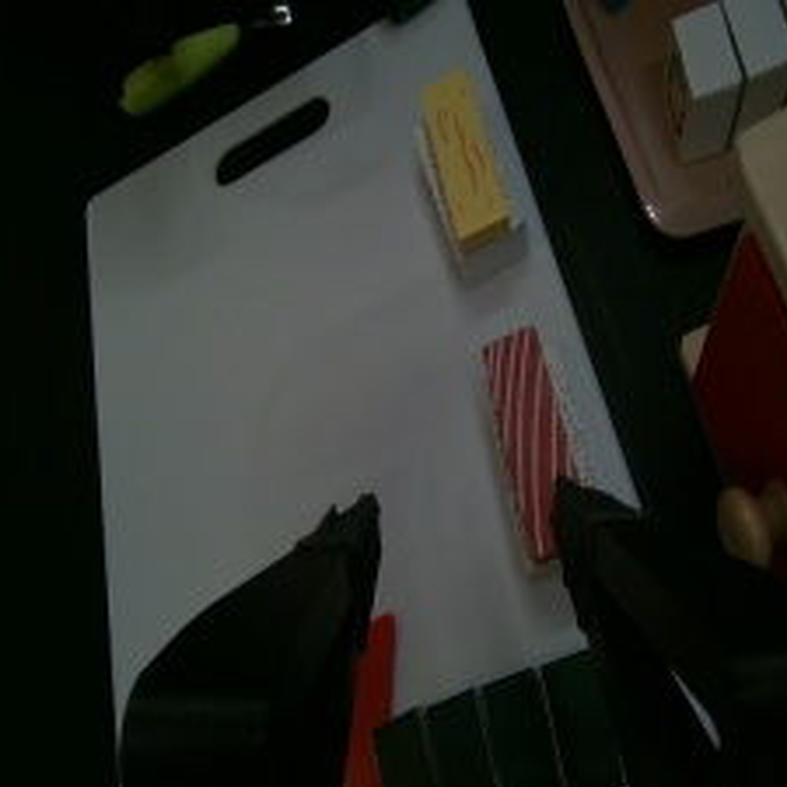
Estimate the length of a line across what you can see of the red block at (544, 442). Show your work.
Actual size ≈ 2.8 cm
Edge pixels: (502, 453), (570, 436)
Apparent size = sqrt((570 - 502)^2 + (453 - 436)^2) = 70 px
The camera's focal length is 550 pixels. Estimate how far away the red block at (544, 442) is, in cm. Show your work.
Distance from the camera = focal length * actual size / apparent size = 550 * 2.8 / 70 = 22.0 cm
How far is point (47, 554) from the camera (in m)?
0.312
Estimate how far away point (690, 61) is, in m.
0.242
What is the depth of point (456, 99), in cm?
27.3
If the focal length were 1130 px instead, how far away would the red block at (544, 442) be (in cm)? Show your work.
Distance from the camera = focal length * actual size / apparent size = 1130 * 2.8 / 70 = 45.2 cm
